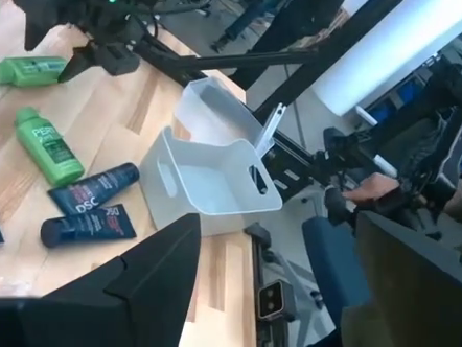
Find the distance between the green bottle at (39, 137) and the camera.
Close to 37.1 centimetres.
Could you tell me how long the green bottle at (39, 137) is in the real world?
Best guess, 10.3 centimetres.
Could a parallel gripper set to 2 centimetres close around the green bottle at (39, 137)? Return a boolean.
False
